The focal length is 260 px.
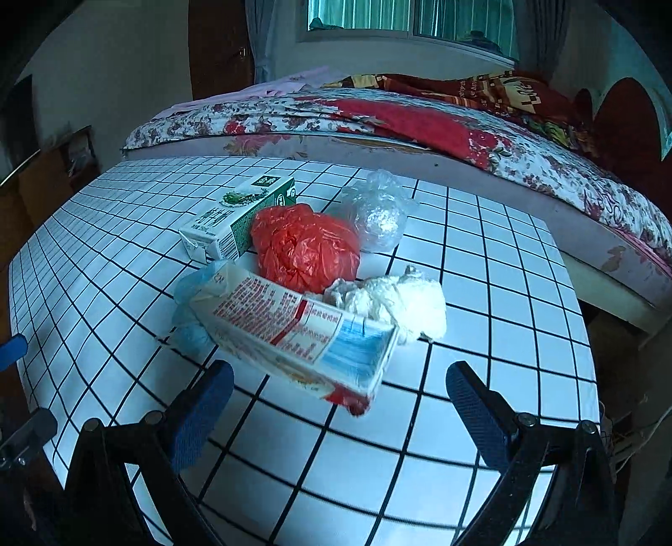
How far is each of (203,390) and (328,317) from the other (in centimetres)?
6.6

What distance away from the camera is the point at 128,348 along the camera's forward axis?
0.156 m

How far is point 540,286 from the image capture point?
19.9 centimetres

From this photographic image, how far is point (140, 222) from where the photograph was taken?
28.7cm

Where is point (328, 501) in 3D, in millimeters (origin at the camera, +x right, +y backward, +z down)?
(-5, -99, 108)

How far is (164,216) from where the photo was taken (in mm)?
292

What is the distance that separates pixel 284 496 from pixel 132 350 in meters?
0.160

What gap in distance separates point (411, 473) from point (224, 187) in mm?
398

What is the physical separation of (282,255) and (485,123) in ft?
1.957

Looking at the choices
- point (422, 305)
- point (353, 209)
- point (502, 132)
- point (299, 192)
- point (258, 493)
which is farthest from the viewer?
point (502, 132)

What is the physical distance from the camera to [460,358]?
0.510 ft

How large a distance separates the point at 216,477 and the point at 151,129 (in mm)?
902

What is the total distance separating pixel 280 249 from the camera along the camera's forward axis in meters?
0.171

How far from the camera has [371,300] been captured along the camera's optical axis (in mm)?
139

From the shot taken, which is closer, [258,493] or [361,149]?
[258,493]

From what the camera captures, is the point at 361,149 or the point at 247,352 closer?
the point at 247,352

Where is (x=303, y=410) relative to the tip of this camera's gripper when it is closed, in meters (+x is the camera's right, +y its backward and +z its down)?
(-0.021, -0.006, 0.033)

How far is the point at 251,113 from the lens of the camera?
435 millimetres

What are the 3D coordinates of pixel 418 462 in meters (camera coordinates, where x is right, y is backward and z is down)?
(0.044, -0.112, 0.094)

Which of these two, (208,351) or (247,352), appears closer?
(247,352)

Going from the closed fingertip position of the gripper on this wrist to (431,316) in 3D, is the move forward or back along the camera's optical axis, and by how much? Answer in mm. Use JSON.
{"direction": "forward", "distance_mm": 23}

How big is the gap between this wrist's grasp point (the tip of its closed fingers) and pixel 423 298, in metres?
0.062

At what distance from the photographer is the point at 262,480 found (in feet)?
0.346

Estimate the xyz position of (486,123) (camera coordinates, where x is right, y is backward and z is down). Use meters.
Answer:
(0.350, -0.440, -0.390)

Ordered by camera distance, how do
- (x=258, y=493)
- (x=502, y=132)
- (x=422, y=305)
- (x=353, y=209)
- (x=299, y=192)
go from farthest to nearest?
(x=502, y=132)
(x=299, y=192)
(x=353, y=209)
(x=422, y=305)
(x=258, y=493)

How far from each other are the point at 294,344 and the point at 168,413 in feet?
0.203

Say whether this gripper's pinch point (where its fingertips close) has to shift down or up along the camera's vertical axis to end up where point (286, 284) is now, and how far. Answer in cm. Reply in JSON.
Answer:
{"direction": "up", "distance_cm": 4.0}
